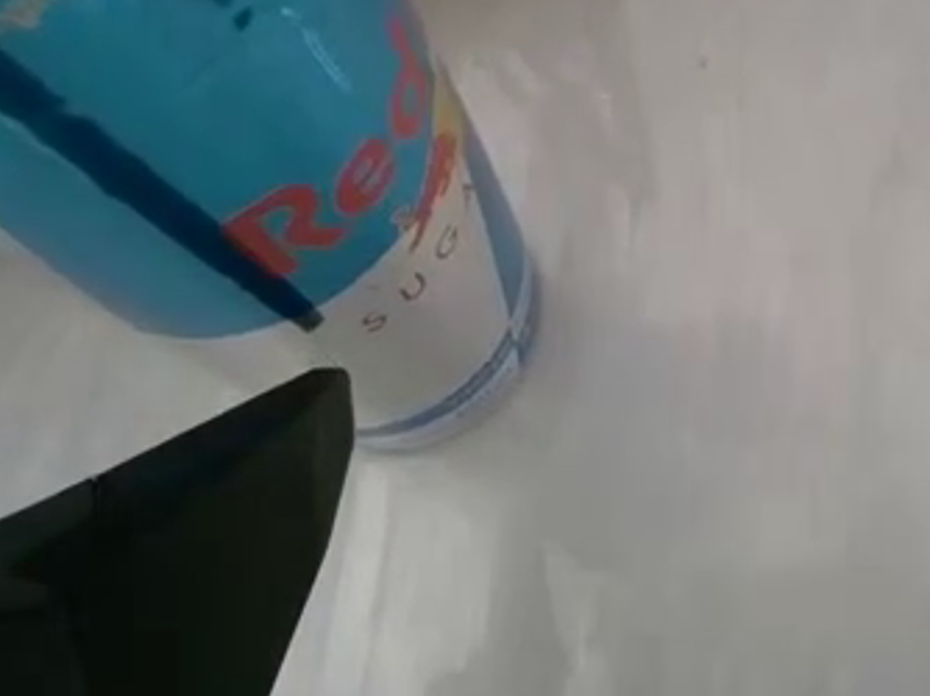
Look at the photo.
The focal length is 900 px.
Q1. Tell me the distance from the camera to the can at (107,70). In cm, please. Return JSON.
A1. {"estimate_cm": 7}

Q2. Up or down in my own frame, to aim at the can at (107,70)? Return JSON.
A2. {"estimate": "up"}

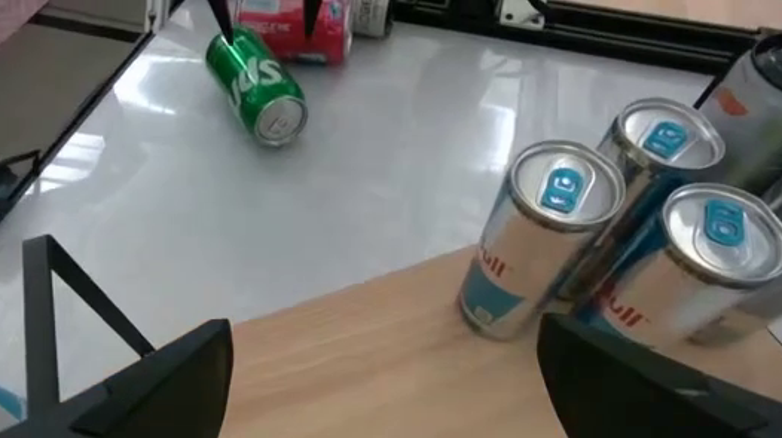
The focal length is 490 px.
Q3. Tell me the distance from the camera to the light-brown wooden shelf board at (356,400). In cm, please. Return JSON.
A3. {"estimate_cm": 31}

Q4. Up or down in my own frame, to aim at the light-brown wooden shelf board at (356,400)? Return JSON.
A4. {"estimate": "down"}

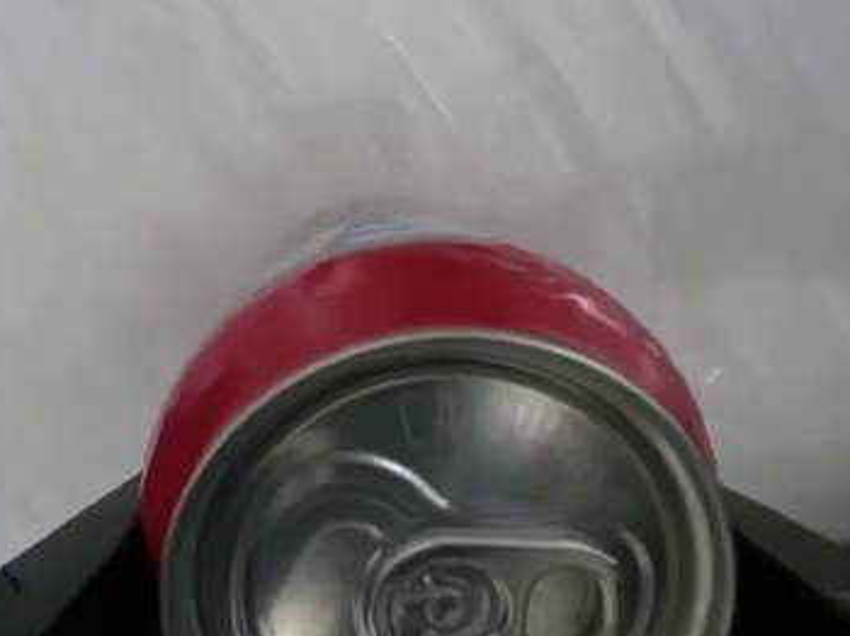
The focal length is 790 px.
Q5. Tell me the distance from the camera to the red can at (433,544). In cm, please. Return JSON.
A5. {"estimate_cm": 8}

